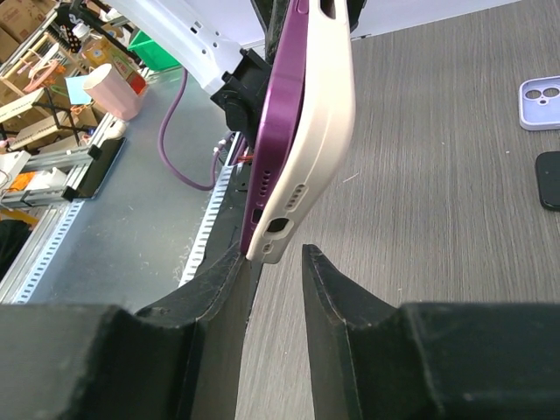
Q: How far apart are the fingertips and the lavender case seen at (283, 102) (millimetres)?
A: approx 86 mm
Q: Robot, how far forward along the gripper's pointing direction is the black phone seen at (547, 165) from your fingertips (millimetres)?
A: The black phone seen at (547, 165) is 188 mm ahead.
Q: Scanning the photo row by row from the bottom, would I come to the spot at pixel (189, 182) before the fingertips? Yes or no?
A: No.
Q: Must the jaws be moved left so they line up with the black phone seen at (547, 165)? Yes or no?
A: no
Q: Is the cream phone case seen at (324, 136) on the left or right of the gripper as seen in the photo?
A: Right!
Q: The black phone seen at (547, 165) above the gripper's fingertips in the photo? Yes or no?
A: Yes.
